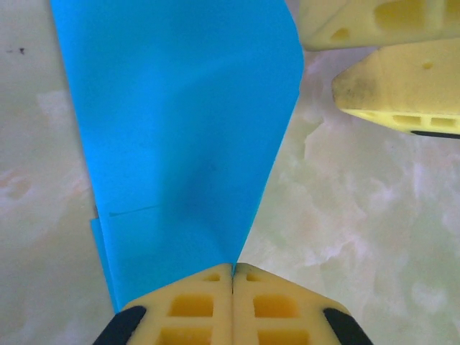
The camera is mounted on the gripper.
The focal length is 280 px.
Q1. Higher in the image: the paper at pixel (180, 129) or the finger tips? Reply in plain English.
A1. In the image, the paper at pixel (180, 129) appears higher than the finger tips.

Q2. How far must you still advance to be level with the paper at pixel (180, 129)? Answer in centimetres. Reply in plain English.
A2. The remaining forward travel before the fingers are even with the paper at pixel (180, 129) is 4.0cm.

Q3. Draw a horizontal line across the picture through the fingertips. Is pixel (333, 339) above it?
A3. No.

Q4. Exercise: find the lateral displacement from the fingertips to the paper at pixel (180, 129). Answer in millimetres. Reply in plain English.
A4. The side-to-side move that centers the gripper on the paper at pixel (180, 129) is 22mm to the left.

